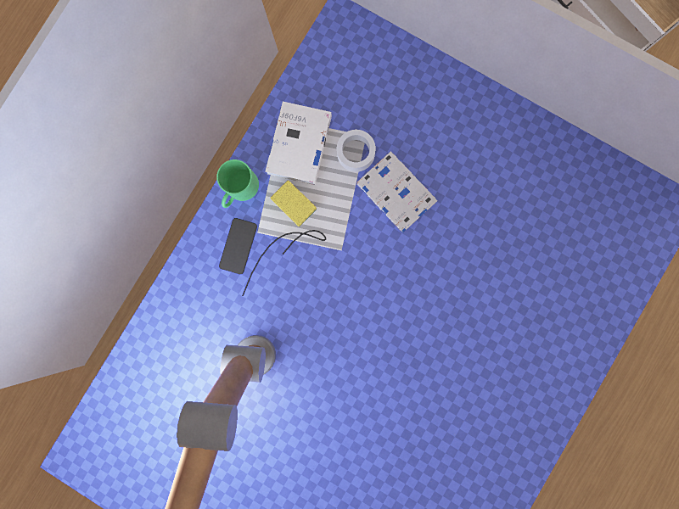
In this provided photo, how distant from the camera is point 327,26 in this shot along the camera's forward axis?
1.473 metres

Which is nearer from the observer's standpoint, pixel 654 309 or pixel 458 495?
pixel 458 495

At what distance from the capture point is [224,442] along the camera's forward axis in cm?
93.4

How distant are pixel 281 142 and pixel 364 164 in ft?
0.785

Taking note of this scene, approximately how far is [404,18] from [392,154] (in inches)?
14.70

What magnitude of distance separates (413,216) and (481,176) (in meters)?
0.225

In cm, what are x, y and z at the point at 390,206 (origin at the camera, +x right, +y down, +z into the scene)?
(14.1, -13.2, 141.0)

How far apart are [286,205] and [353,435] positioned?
0.652 meters

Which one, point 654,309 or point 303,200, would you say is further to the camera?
point 654,309

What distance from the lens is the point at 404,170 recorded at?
141.5 centimetres

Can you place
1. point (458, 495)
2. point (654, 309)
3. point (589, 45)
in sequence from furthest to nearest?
point (654, 309) > point (458, 495) > point (589, 45)

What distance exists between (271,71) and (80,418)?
157.4 cm

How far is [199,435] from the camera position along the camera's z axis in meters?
0.933

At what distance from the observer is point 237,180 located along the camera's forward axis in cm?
144.7

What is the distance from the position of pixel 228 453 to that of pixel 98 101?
3.284ft

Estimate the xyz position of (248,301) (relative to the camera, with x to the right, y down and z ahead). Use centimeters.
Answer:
(-25.3, 13.1, 142.6)

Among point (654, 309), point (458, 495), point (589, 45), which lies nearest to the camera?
point (589, 45)

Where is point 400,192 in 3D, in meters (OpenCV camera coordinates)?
(0.167, -0.169, 1.412)

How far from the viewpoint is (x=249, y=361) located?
3.985ft

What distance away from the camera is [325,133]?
1420 millimetres

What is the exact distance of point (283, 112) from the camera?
1.427 m

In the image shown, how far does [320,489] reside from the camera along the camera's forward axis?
138.6 centimetres
